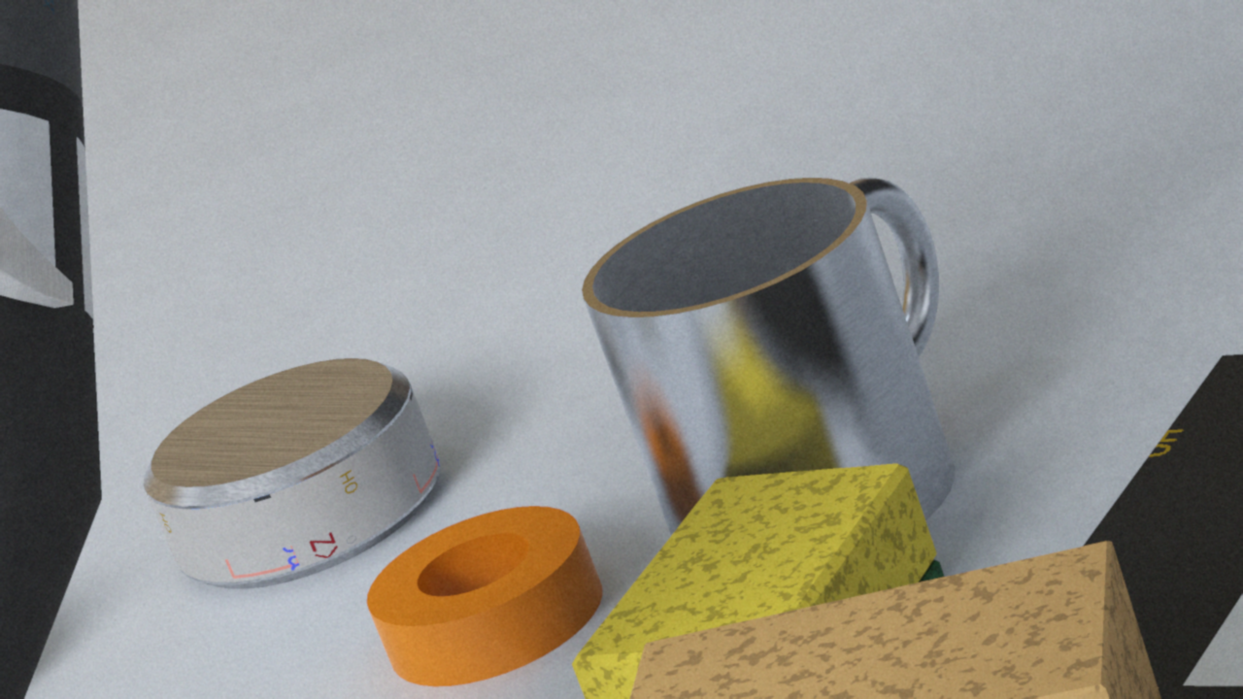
[request] Between the mug at x=776, y=342 and the can at x=292, y=474, how far is it? In centimetres, please. No need to be exact.
[reply] Around 18 centimeters
[request] Depth estimate for the mug at x=776, y=342, please. In centimetres, please. No need to be exact.
[reply] Around 84 centimeters
[request] How far away does the can at x=292, y=474 sit from the point where this was shot? In centimetres, please. No need to be exact.
[reply] Around 95 centimeters
[request] How far back from the lens is the spot at x=329, y=333? In centimetres, please. No need to be exact.
[reply] Around 115 centimeters
[request] camera to the spot at x=634, y=46 longer than camera to the spot at x=504, y=587?
[reply] Yes
[request] How far is the spot at x=909, y=182 beyond the spot at x=687, y=253 as seen from the camera? In centimetres, please. No need to be exact.
[reply] Around 19 centimeters
